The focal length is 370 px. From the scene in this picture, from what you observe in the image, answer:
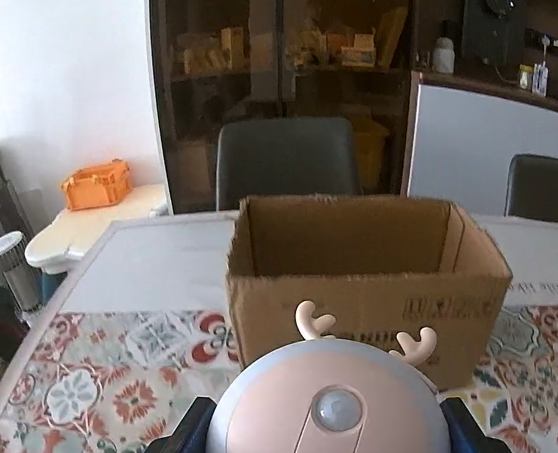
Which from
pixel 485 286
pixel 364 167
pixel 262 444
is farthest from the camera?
pixel 364 167

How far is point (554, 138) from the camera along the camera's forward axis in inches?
38.19

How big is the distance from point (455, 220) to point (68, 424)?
18.80 inches

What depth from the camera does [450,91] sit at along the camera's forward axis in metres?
0.976

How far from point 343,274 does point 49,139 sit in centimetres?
179.1

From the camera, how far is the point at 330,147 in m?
0.980

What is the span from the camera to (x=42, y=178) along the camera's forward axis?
1.670m

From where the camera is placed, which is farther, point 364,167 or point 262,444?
point 364,167

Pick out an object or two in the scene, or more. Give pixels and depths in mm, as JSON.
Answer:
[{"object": "open cardboard box", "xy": [360, 284], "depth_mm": 253}]

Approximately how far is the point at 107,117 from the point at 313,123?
1077 mm

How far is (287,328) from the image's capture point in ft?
0.910

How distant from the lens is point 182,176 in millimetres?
1346

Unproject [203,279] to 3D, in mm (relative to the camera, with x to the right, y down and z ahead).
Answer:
(-112, 75, 530)

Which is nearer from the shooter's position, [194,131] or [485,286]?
[485,286]

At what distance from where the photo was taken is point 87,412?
12.91 inches

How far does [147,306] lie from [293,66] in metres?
0.933

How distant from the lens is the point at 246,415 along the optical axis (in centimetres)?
9.0

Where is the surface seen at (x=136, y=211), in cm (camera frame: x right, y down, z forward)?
(-56.7, -7.9, 139.8)
